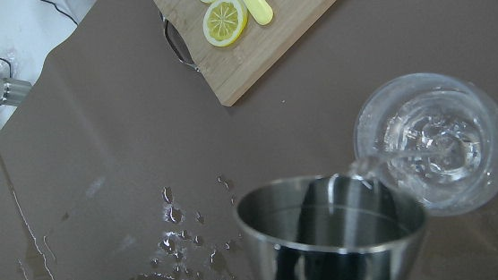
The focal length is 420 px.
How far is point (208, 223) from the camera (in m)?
0.487
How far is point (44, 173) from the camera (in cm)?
65.3
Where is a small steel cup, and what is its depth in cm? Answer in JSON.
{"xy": [323, 266], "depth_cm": 17.3}
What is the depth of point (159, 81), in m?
0.552
